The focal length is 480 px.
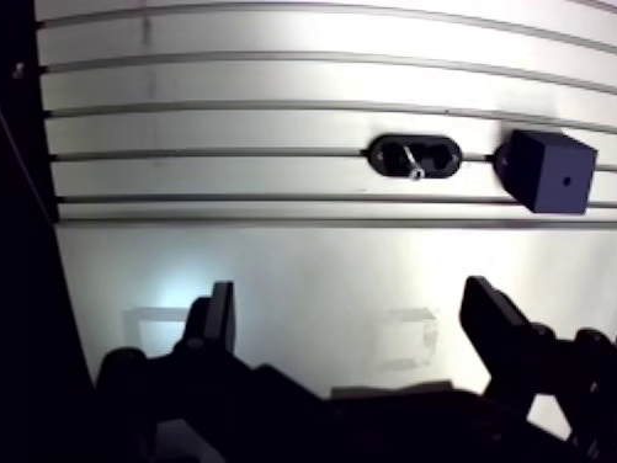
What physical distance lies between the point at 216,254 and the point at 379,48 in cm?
28.0

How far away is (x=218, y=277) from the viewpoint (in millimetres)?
525

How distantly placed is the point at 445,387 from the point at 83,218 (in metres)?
0.529

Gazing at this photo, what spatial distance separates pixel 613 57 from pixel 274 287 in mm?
504

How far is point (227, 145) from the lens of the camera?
47.7 cm

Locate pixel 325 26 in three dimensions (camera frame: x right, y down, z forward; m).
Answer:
(0.020, -0.201, 0.434)

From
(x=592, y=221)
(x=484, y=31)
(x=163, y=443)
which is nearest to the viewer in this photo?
(x=484, y=31)

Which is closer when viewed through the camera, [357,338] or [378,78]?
[378,78]

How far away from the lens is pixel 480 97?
0.475m

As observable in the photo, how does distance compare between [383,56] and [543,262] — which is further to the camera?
[543,262]

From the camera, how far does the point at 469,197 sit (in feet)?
1.731

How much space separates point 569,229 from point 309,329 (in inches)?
14.07

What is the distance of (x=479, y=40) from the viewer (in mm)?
448

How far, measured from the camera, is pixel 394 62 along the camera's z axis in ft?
1.515

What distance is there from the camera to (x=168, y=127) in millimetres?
463

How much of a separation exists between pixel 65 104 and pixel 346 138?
0.300 metres

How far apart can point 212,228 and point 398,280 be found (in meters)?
0.223

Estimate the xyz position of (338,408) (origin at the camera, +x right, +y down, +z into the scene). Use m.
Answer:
(0.006, 0.036, 0.092)

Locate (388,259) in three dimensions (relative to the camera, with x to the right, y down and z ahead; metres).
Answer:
(0.092, 0.032, 0.537)

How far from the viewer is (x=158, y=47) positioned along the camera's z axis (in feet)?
1.402

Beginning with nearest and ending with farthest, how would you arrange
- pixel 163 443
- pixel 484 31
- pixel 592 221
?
pixel 484 31 < pixel 592 221 < pixel 163 443

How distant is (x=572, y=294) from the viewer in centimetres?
58.4

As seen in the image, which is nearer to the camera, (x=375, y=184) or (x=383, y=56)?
(x=383, y=56)
